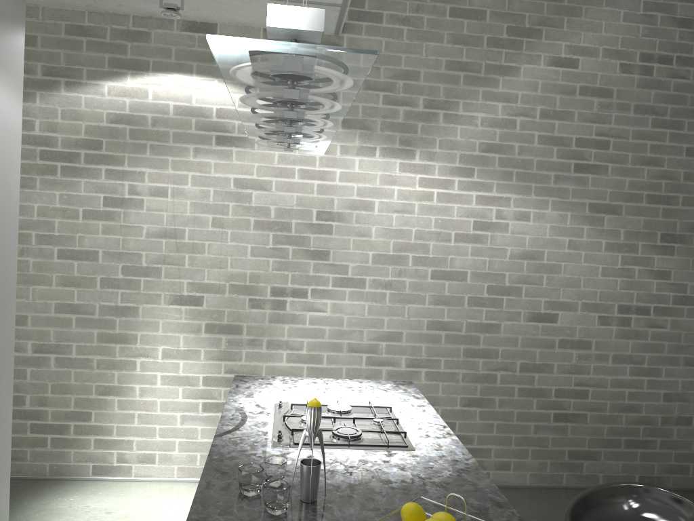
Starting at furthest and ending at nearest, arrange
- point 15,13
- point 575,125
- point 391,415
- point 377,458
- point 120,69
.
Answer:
point 575,125 > point 120,69 > point 15,13 > point 391,415 > point 377,458

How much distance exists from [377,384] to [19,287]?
2421mm

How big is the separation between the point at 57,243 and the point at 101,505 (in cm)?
163

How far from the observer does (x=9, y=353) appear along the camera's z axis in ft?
8.92

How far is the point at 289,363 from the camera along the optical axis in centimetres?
402

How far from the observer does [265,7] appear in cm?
352

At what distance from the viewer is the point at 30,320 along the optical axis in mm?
3833

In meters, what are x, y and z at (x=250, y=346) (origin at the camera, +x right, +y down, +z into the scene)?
(-0.64, 0.57, 3.99)

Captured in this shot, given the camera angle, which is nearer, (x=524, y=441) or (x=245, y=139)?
(x=245, y=139)

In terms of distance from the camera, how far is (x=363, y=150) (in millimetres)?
3988

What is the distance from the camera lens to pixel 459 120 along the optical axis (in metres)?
4.04

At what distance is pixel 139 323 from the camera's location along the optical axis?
390 centimetres

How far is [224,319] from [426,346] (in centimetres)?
137

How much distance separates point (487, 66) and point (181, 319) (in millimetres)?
2641

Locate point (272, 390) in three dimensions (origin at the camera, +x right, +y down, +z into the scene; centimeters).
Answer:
(-34, 59, 275)

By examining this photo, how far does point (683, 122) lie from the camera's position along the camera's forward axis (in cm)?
420

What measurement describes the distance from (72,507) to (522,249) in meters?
3.27

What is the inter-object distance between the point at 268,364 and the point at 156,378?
726 mm

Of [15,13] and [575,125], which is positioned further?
[575,125]

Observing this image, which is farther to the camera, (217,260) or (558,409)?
(558,409)

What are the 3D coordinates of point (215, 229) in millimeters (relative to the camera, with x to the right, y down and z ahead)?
(-859, -201, 3918)

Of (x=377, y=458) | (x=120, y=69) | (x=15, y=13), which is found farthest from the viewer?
(x=120, y=69)

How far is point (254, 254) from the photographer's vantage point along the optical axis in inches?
156
